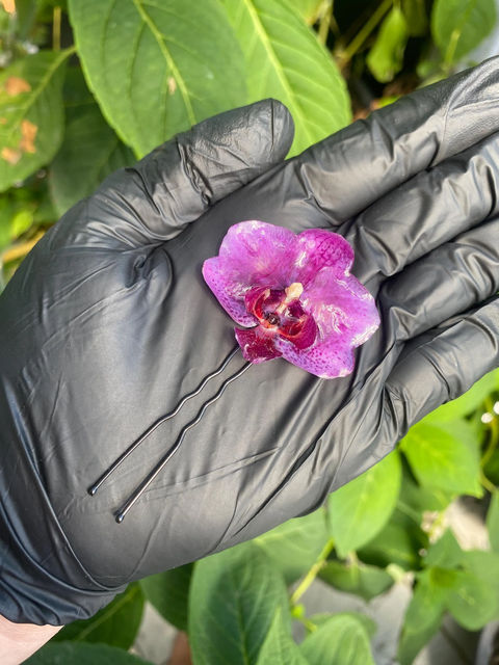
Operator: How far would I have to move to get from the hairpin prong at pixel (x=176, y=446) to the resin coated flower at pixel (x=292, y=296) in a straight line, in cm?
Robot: 4.5 centimeters
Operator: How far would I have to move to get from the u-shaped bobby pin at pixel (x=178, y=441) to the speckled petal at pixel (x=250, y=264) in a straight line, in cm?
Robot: 4.7 centimeters
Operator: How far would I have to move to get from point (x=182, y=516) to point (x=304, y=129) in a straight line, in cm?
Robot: 11.8 centimeters
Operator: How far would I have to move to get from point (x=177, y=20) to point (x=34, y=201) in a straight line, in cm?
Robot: 9.2 centimeters
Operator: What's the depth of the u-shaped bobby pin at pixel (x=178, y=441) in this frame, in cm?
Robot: 17.1 centimeters
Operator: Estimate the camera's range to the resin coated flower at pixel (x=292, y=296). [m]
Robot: 0.171 meters
